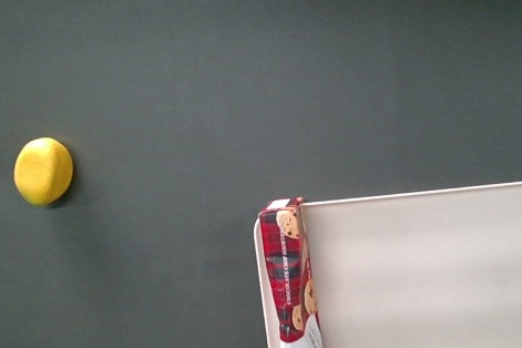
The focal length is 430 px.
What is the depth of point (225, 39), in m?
0.502
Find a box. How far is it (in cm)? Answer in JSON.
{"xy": [298, 299], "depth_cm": 45.3}
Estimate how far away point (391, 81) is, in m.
0.501
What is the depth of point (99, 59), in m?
0.511
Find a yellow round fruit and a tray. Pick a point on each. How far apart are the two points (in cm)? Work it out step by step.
Yellow round fruit: pixel (42, 172), depth ~ 49.9 cm
Tray: pixel (435, 284), depth ~ 53.0 cm
Gap in the image plane ~ 48.5 cm
Depth gap = 53.0 - 49.9 = 3.1 cm
Total distance = sqrt(gap in the image plane**2 + depth gap**2) = sqrt(48.5**2 + 3.1**2) = 48.6 cm
